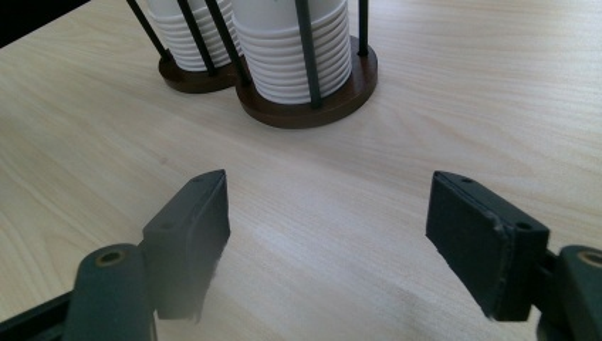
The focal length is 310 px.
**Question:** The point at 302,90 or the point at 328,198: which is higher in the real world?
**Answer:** It's the point at 302,90.

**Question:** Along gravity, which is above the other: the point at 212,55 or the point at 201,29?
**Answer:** The point at 201,29 is higher.

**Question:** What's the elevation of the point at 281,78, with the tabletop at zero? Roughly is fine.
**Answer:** Its height is 34 mm.

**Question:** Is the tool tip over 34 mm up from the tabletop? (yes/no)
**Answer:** Yes

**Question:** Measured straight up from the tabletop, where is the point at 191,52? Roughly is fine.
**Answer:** Its height is 29 mm.

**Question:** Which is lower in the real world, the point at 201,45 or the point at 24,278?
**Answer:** It's the point at 24,278.

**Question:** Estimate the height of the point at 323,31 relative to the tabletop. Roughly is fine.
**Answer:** Its height is 56 mm.

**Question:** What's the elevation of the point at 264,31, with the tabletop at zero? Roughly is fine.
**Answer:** It's 63 mm up.

